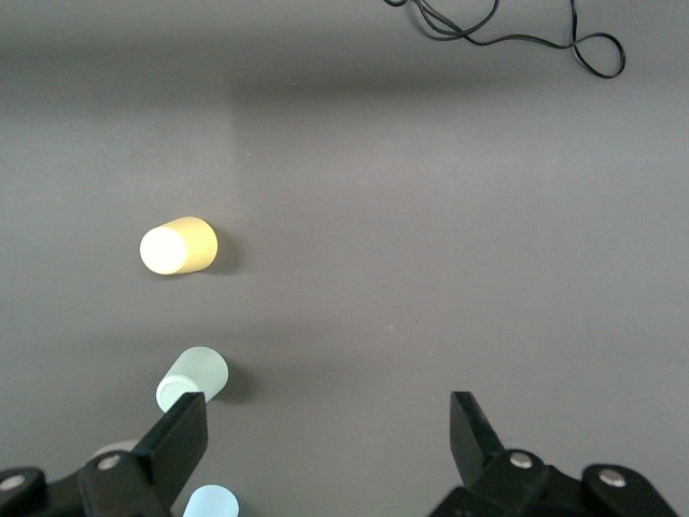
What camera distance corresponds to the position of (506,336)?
596mm

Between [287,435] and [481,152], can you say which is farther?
[287,435]

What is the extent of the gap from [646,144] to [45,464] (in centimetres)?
97.6

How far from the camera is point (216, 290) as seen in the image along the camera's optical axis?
0.585 metres

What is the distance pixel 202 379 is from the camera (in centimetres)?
53.7

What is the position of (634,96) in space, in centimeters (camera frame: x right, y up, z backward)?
(38.5, 22.0, -55.3)

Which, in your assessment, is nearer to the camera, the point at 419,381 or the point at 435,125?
the point at 435,125

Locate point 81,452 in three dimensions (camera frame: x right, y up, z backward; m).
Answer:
(-0.397, -0.287, -0.615)

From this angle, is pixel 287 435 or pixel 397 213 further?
pixel 287 435

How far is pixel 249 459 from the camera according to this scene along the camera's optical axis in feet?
2.029

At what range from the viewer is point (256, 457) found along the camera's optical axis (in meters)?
0.618

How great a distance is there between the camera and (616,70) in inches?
21.60

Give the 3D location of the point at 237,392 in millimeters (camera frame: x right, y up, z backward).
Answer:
(-160, -193, -605)

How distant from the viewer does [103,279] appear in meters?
0.581

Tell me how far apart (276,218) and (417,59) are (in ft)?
0.922

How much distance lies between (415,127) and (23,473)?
53.8 centimetres

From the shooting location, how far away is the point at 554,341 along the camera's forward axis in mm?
597

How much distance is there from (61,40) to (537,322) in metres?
0.749

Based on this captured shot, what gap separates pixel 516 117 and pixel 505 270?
0.682 feet

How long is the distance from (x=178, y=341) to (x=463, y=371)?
16.24 inches

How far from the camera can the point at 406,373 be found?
0.602 metres
